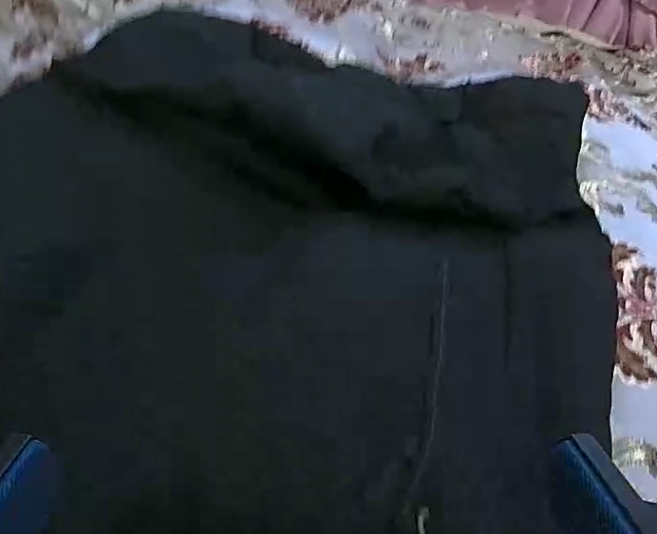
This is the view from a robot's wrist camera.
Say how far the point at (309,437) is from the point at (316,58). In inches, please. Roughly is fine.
About 20 in apart.
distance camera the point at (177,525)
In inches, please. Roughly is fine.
Looks like 8 in.
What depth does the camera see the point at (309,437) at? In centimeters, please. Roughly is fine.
The depth is 24 cm.
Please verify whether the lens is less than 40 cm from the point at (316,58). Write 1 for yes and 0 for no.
0
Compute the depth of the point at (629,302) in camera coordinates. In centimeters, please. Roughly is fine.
38 cm, roughly.
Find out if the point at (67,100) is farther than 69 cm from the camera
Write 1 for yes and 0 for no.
0
